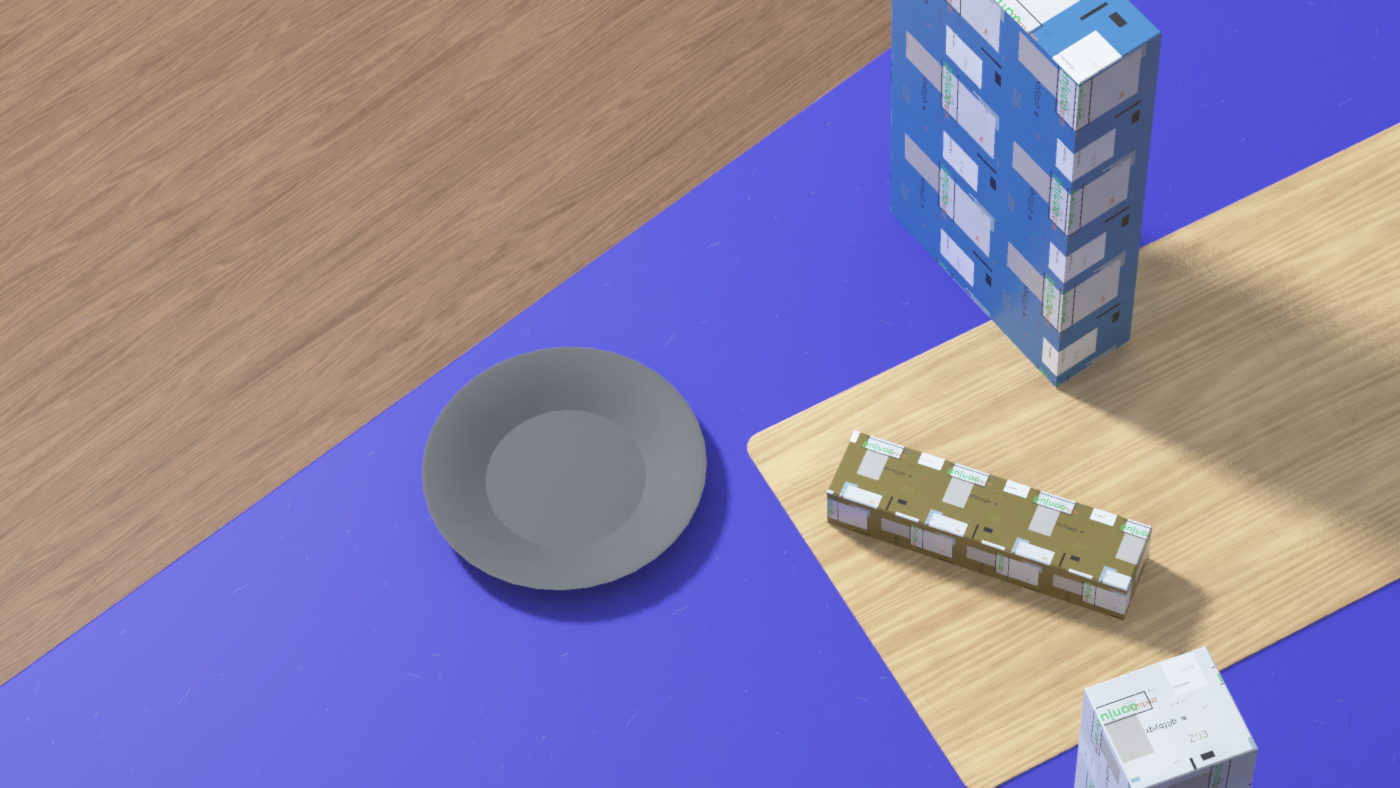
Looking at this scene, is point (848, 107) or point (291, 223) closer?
point (848, 107)

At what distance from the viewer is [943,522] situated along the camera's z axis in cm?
226.1

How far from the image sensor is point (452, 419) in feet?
7.685

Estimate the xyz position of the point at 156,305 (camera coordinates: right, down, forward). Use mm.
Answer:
(-498, -81, 3413)

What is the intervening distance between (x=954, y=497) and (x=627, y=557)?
0.668 ft

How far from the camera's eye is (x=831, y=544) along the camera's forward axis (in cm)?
230.0

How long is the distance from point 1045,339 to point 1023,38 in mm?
269

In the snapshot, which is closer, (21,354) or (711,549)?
(711,549)

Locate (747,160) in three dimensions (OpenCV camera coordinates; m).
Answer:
(0.031, -0.154, 2.462)

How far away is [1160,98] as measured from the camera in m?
2.476

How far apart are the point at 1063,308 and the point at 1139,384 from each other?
4.09 inches

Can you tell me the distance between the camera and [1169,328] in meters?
2.376

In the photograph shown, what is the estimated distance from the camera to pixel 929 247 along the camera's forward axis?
2.408 m

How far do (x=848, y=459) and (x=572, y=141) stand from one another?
1.257 metres

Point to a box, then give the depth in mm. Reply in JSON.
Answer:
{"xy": [989, 525], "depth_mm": 2259}

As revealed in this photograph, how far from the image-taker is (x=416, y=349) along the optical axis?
3376 millimetres

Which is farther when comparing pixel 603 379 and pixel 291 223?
pixel 291 223

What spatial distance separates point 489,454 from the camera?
7.682 feet
